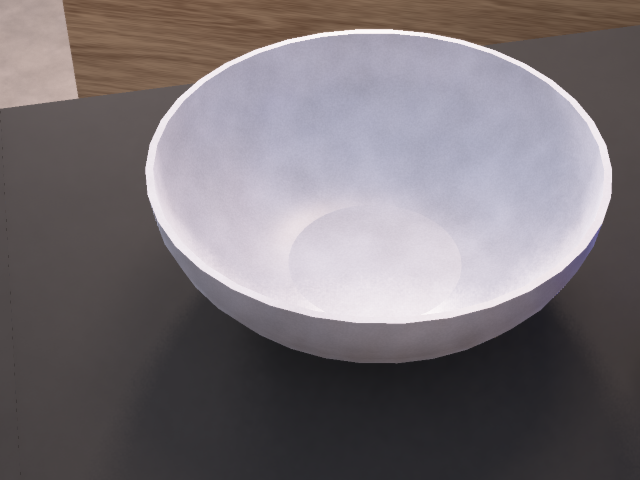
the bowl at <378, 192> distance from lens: 22 inches
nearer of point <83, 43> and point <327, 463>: point <327, 463>
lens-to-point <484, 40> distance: 46 inches
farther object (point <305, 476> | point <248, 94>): point <248, 94>
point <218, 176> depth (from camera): 22 inches
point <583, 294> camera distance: 21 inches
